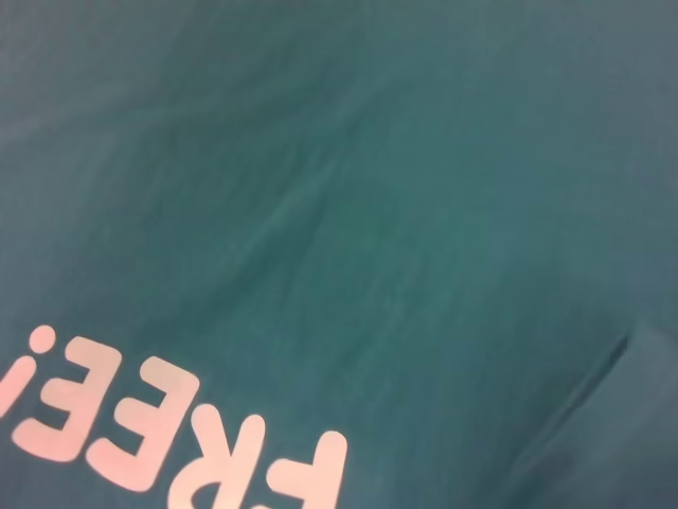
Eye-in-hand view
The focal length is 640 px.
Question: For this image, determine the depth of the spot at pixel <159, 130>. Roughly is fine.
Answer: about 36 cm

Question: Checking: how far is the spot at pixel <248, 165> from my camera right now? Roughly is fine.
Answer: about 34 cm

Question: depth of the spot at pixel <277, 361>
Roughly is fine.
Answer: about 29 cm

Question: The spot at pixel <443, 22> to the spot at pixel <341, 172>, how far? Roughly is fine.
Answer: about 11 cm

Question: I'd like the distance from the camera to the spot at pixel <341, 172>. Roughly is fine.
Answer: about 33 cm

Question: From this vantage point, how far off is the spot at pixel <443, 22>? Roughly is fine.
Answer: about 36 cm

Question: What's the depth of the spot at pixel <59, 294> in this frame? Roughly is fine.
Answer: about 33 cm

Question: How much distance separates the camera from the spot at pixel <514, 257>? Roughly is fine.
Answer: about 29 cm

